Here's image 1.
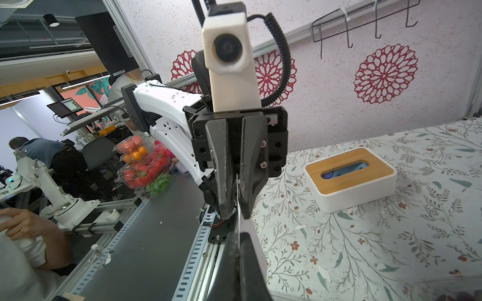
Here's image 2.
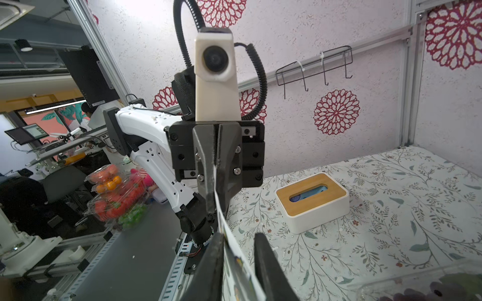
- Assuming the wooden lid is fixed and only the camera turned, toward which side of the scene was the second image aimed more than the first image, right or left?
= right
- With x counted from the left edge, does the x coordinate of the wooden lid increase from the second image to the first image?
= yes
